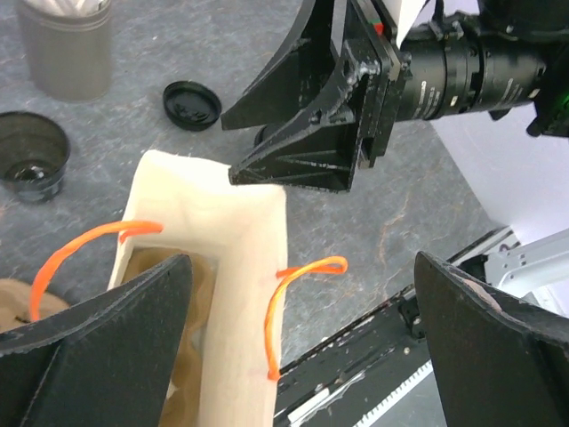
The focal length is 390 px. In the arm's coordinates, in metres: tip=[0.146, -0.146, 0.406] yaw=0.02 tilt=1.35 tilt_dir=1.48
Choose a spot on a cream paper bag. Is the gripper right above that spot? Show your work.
Cream paper bag: at (220, 218)
Spot straight below the gripper: (168, 356)
Error right in the image ~ 0.009 m
Error up in the image ~ 0.109 m
Image right, in the arm's axes = (cos(yaw), sin(yaw)) = (cos(0.02), sin(0.02)) = (1.000, 0.020)
Image up, in the arm's axes = (-sin(yaw), cos(yaw)) = (-0.020, 1.000)
Move = error right * image right + error up * image up = 0.009 * (1.000, 0.020) + 0.109 * (-0.020, 1.000) = (0.007, 0.109) m
Goal = tip + move = (0.146, -0.146) + (0.007, 0.109) = (0.153, -0.037) m
Distance to move = sqrt(0.007**2 + 0.109**2) = 0.109 m
Lined up (within 0.02 m)? 0.109 >= 0.02, so no
